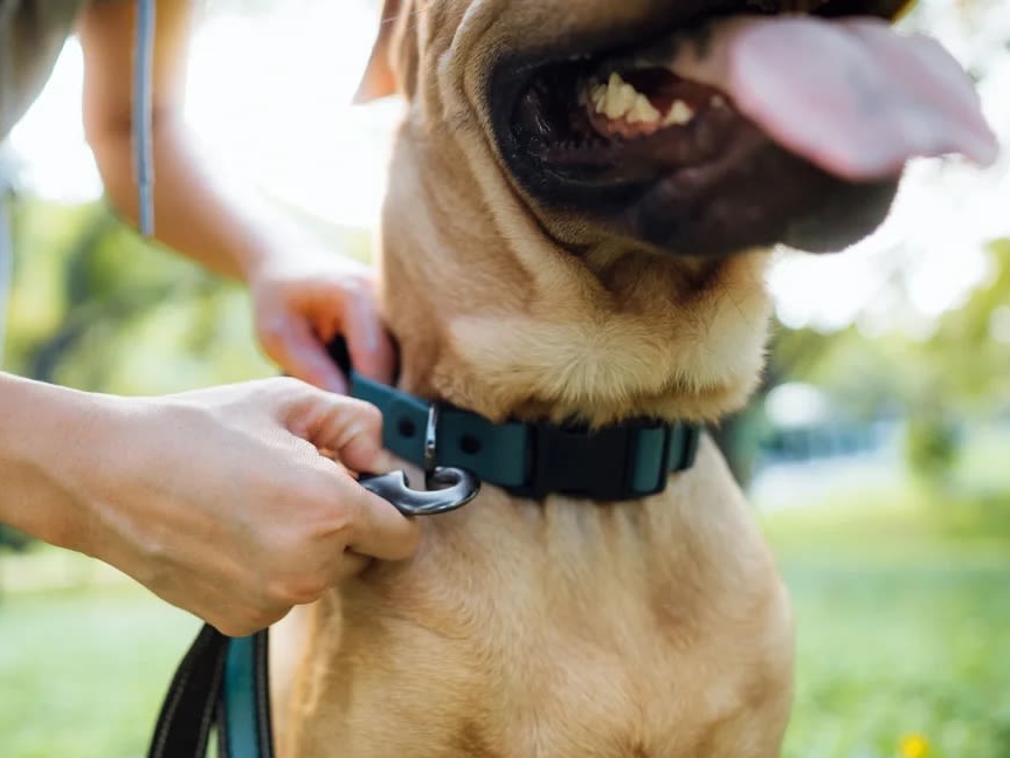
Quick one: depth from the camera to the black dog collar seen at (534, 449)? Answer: approx. 558mm
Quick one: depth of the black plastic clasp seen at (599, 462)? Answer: approx. 560mm
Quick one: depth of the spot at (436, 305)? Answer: approx. 574mm
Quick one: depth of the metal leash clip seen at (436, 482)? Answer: approx. 547mm
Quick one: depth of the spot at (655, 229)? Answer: approx. 493mm
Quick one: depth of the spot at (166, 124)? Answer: approx. 716mm
